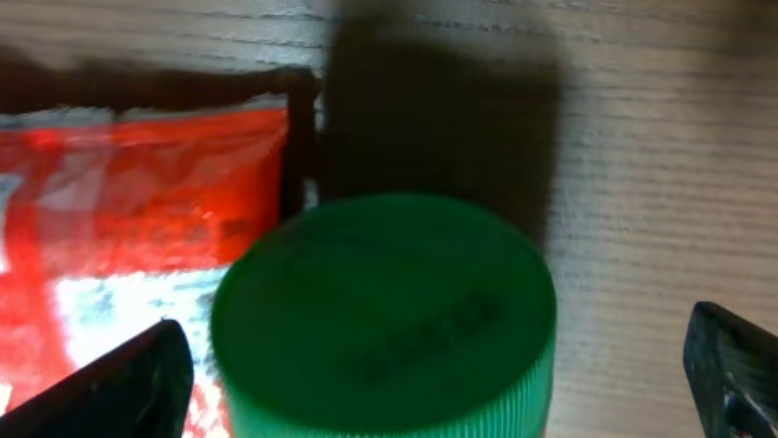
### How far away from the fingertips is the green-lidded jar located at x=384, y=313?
The fingertips are 11mm from the green-lidded jar located at x=384, y=313.

